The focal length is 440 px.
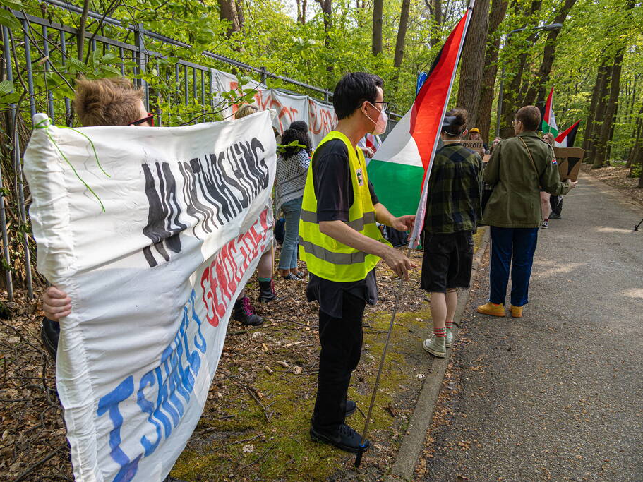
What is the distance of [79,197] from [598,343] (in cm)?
506

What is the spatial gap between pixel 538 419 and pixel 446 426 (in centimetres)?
72

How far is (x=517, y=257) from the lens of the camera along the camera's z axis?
5199 millimetres

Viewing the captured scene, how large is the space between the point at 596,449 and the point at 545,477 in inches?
21.6

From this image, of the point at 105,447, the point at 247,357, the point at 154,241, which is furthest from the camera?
the point at 247,357

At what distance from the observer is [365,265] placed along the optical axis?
251 cm

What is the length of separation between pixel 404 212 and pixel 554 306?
13.1 feet

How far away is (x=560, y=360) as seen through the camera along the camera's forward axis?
429 centimetres

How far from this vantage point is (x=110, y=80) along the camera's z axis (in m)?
2.13

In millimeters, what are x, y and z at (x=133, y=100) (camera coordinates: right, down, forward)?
(-936, -700, 2191)

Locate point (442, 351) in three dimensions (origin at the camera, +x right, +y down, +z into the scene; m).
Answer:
(1.14, 1.04, 4.13)

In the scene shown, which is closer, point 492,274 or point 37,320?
point 37,320

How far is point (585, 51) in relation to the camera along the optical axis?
21.5m

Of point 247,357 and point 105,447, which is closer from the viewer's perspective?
point 105,447

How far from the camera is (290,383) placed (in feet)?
11.3

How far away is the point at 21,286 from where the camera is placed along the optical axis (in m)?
3.77

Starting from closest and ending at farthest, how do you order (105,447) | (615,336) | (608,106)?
(105,447) < (615,336) < (608,106)

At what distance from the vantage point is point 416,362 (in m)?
4.03

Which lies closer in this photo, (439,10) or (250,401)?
(250,401)

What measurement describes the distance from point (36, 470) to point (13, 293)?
6.02 feet

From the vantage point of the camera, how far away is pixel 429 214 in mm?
4048

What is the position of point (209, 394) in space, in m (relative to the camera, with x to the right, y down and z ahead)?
(-0.82, 1.12, 3.20)

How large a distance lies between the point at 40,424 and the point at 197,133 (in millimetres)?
1964
